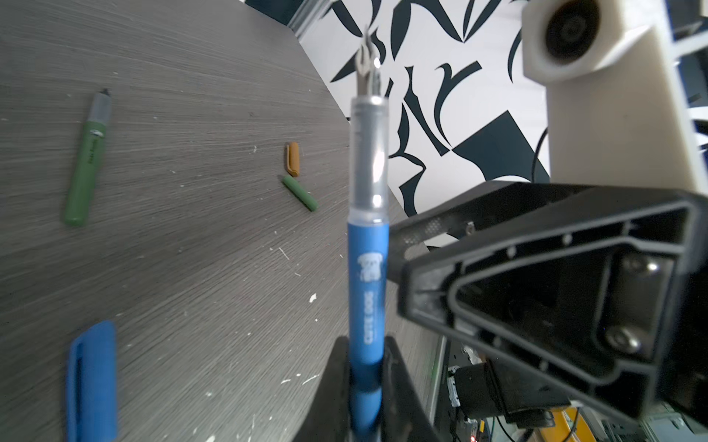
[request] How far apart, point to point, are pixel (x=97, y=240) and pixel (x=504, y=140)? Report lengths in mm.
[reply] 658
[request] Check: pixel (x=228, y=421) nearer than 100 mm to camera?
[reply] no
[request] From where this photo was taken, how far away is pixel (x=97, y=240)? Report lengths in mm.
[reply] 166
